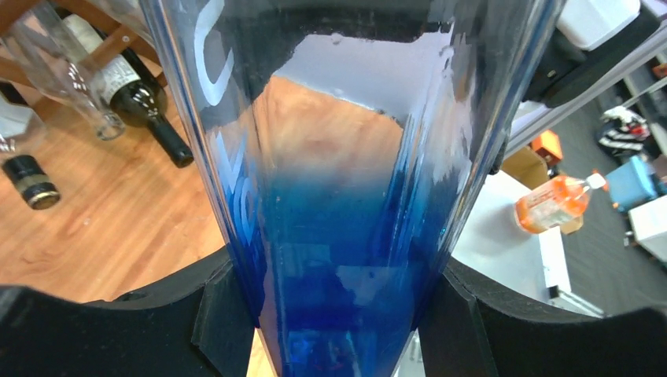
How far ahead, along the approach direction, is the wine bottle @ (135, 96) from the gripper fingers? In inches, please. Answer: Approximately 10.8 in.
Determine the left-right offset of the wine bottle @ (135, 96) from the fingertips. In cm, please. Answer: Left by 25.9 cm.
